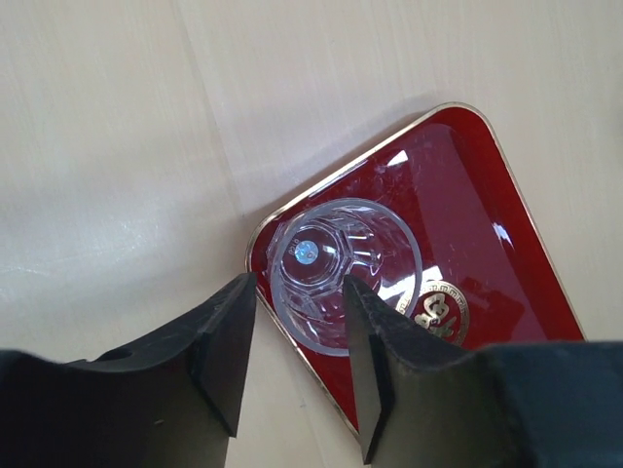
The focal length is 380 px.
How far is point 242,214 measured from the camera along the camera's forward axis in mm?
206

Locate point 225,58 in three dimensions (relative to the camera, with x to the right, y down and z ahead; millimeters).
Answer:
(-46, -93, 195)

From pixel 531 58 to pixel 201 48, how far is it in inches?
8.13

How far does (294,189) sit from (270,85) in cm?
5.7

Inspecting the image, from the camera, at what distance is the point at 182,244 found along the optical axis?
0.655ft

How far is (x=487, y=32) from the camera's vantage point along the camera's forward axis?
0.235 m

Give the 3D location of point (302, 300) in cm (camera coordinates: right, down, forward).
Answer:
(-0.6, 3.2, 20.2)

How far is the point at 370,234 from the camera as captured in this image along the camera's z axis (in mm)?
208

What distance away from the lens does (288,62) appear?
204 mm

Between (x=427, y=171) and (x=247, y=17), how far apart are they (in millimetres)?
132

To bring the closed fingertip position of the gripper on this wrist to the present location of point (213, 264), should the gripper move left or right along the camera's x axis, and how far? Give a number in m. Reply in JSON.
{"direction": "left", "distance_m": 0.048}

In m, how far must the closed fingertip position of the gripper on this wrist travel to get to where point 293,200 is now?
0.059

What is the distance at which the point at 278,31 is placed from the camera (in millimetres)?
201

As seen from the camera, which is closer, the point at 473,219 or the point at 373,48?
the point at 373,48

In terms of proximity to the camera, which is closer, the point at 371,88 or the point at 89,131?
the point at 89,131

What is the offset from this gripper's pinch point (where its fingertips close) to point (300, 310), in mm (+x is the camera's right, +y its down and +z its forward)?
(-2, 21, 53)

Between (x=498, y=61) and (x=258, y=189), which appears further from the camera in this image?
(x=498, y=61)

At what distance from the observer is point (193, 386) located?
0.253ft

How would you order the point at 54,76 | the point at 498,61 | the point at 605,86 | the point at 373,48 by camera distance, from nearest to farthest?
the point at 54,76 < the point at 373,48 < the point at 498,61 < the point at 605,86

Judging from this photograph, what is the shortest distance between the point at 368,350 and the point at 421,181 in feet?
0.522

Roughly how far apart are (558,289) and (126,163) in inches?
10.71

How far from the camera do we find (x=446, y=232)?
23.9 cm

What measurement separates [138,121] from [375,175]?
12.9 cm

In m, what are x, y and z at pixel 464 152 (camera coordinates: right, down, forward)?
(0.093, -0.054, 0.235)

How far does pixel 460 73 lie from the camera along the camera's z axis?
23.3cm

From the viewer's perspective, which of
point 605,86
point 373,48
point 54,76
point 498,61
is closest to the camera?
point 54,76

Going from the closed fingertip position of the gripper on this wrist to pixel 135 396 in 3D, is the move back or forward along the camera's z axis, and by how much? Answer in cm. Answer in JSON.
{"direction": "back", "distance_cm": 9.6}
